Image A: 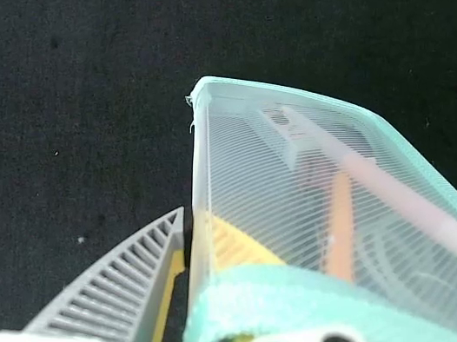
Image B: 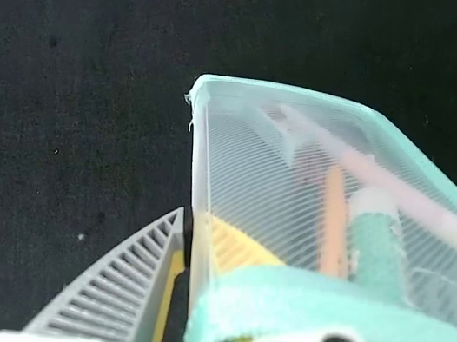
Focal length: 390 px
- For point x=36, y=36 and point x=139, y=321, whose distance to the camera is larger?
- Point x=36, y=36
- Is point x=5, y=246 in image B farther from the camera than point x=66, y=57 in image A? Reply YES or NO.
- YES
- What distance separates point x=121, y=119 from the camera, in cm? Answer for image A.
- 21.4 centimetres
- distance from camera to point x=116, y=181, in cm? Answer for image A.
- 22.2 centimetres
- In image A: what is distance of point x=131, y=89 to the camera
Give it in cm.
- 21.1 centimetres
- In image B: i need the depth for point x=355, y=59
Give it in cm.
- 22.9 centimetres
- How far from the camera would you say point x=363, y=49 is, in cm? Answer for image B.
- 22.8 centimetres
